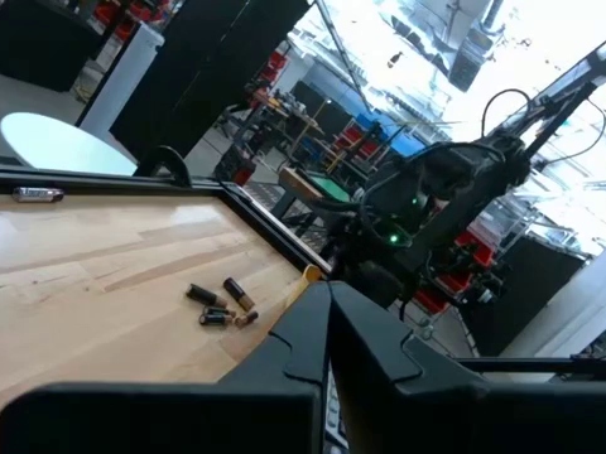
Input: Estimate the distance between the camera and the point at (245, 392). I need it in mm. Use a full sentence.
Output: The z-distance from the camera to the point at (245, 392) is 35 mm.
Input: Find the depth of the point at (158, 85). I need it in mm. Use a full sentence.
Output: The distance between the camera and the point at (158, 85) comes out to 2666 mm.
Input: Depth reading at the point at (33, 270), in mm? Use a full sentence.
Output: The point at (33, 270) has a depth from the camera of 332 mm.
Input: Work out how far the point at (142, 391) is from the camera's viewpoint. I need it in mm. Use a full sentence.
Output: The estimated depth of the point at (142, 391) from the camera is 34 mm.
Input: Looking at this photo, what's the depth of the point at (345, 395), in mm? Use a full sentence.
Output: The estimated depth of the point at (345, 395) from the camera is 86 mm.
